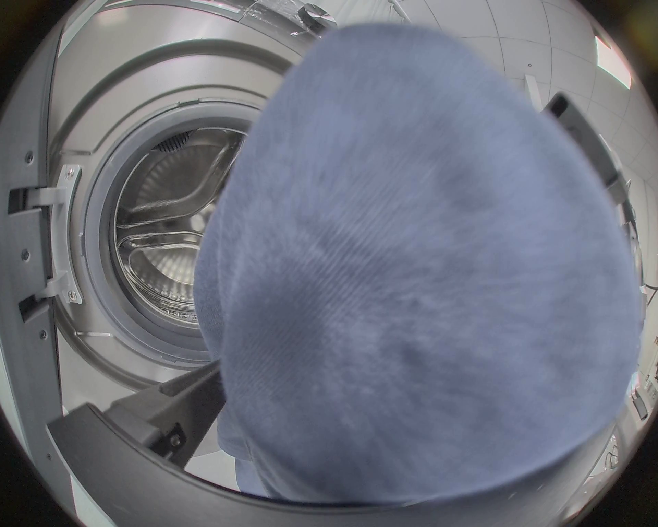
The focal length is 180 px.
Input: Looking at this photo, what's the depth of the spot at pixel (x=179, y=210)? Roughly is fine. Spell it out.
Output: thirty-three centimetres
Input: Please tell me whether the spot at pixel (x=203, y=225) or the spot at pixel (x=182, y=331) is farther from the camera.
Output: the spot at pixel (x=203, y=225)
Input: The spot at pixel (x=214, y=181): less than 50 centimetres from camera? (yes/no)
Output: yes
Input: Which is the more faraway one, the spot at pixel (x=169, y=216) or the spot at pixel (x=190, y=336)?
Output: the spot at pixel (x=169, y=216)
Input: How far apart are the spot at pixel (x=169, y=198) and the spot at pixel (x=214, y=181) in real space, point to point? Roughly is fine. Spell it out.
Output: twelve centimetres
